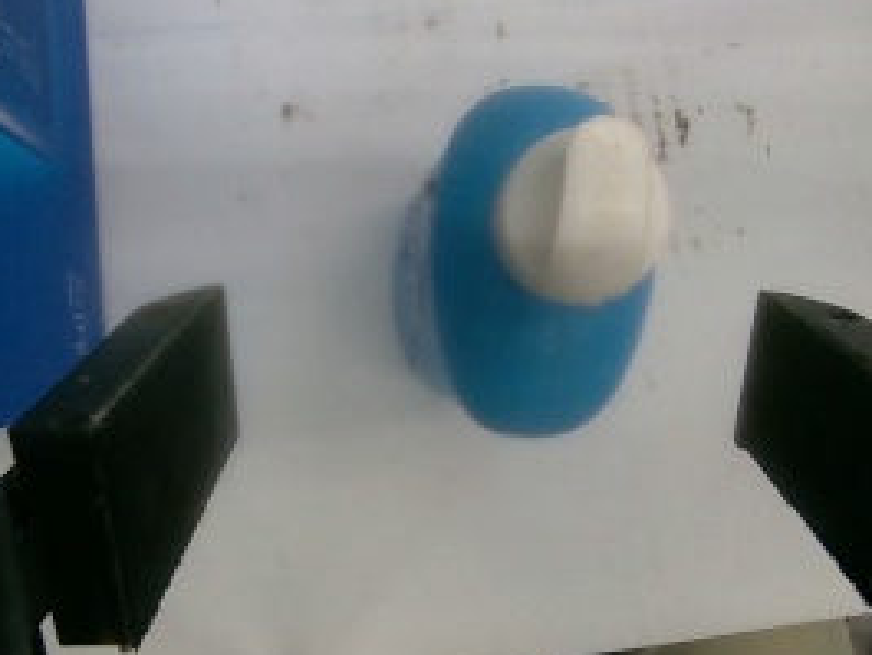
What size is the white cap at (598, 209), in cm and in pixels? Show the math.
Actual size ≈ 3.2 cm
Edges: (497, 249), (663, 185)
Size in the image = sqrt((663 - 497)^2 + (249 - 185)^2) = 178 px
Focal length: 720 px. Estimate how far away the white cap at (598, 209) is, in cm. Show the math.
Distance from the camera = focal length * actual size / size in the image = 720 * 3.2 / 178 = 12.9 cm
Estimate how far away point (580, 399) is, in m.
0.166
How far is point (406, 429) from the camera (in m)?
0.319
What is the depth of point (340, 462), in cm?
31.6
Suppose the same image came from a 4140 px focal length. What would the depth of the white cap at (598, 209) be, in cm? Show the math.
Distance from the camera = focal length * actual size / size in the image = 4140 * 3.2 / 178 = 74.4 cm
